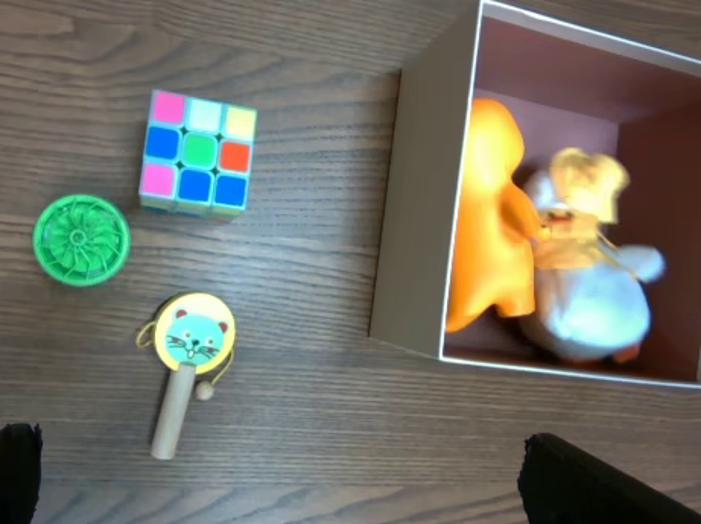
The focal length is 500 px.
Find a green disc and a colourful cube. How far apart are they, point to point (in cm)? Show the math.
Green disc: pixel (79, 227), depth ~ 27.5 cm
Colourful cube: pixel (198, 151), depth ~ 25.7 cm
Difference in the image plane ~ 7.9 cm
Depth difference = 27.5 - 25.7 = 1.8 cm
Distance = sqrt(difference in the image plane**2 + depth difference**2) = sqrt(7.9**2 + 1.8**2) = 8.1 cm
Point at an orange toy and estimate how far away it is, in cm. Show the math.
Position in the image: (499, 222)
Opposite edges: (491, 303), (509, 111)
Size in pixels = sqrt((509 - 491)**2 + (303 - 111)**2) = 193 px
Physical size ~ 11.8 cm
Depth = focal length * physical size / size in pixels = 500 * 11.8 / 193 = 30.6 cm
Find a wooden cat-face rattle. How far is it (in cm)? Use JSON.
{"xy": [195, 331], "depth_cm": 29.6}
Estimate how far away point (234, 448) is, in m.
0.317
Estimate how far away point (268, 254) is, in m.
0.323
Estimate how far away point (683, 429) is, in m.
0.399
